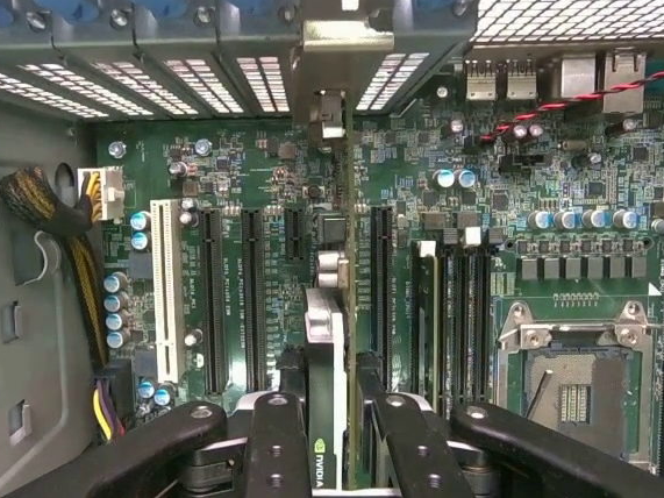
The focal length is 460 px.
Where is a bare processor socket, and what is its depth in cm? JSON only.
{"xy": [577, 385], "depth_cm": 22.3}
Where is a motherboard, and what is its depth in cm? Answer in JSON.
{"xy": [244, 177], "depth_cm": 22.0}
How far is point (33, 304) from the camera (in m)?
0.180
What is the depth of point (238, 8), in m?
0.107
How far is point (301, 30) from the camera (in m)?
0.111
